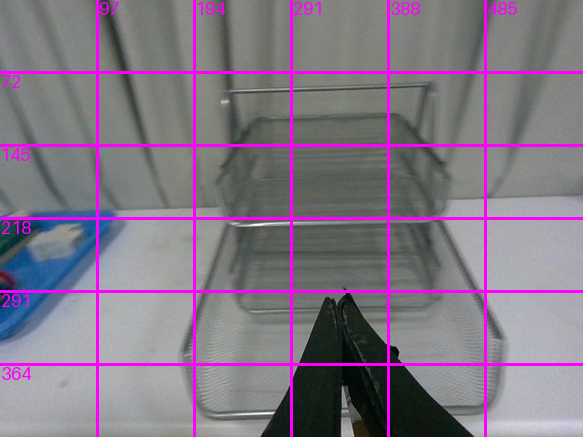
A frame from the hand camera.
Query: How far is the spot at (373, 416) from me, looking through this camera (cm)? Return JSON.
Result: {"answer_cm": 6.6}
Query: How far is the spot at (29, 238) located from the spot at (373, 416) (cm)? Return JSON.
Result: {"answer_cm": 79.5}
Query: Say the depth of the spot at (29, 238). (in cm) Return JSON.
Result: {"answer_cm": 67.6}
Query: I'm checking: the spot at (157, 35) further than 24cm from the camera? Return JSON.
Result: {"answer": true}
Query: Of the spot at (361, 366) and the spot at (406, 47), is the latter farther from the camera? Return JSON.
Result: {"answer": true}
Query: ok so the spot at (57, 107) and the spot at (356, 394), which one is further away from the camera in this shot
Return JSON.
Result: {"answer": "spot at (57, 107)"}
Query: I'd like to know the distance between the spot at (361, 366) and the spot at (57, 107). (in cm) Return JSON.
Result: {"answer_cm": 72.5}
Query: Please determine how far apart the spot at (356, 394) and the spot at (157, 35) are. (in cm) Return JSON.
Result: {"answer_cm": 62.8}
